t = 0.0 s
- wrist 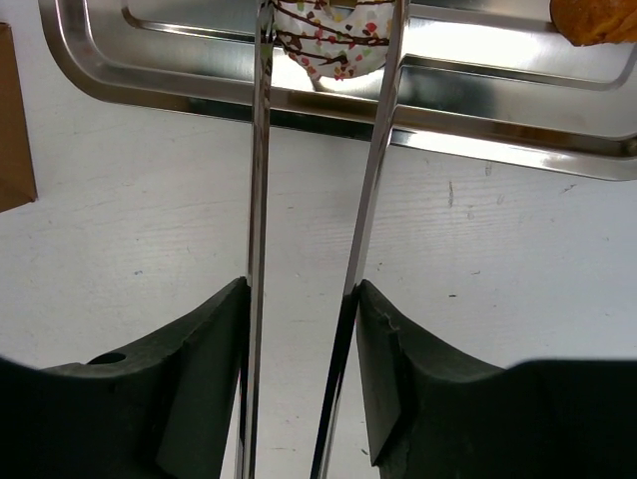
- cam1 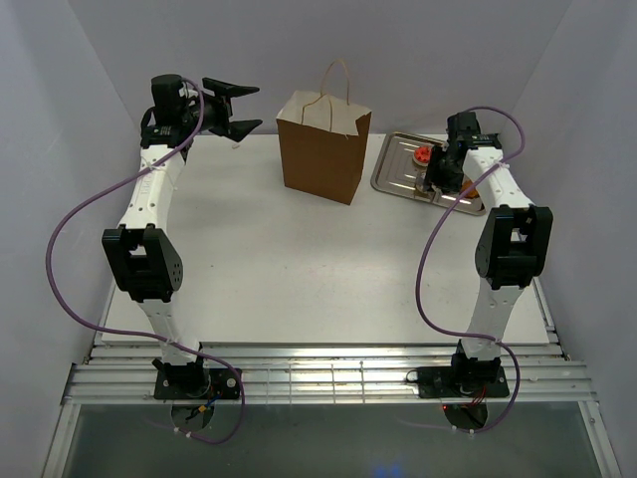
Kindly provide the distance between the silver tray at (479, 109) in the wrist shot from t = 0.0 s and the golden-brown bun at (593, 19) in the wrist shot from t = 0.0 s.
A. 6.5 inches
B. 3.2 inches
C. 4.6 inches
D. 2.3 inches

D. 2.3 inches

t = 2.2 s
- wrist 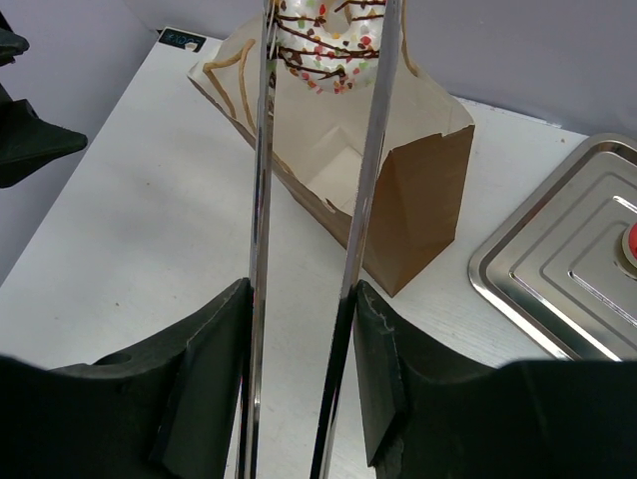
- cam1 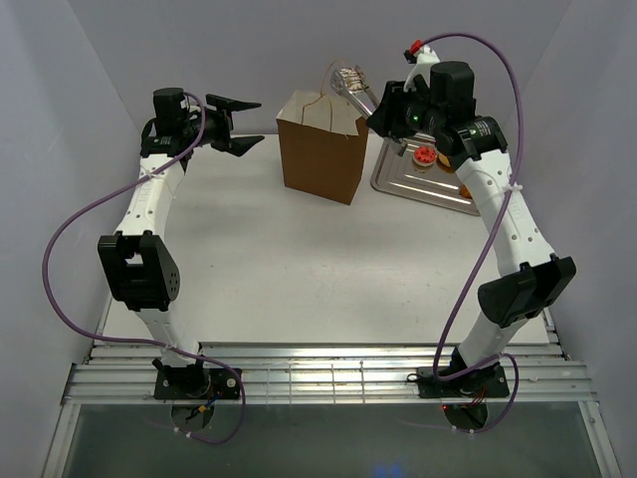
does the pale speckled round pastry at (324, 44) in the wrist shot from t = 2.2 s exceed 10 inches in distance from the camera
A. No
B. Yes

A. No

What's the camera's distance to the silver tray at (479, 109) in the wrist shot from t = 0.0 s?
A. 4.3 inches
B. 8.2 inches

B. 8.2 inches

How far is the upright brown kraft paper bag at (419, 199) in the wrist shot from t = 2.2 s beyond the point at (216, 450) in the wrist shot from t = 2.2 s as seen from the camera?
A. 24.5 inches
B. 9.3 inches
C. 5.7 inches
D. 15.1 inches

B. 9.3 inches

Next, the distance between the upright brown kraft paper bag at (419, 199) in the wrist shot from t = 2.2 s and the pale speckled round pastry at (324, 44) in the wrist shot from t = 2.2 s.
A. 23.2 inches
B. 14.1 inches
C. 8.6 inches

C. 8.6 inches

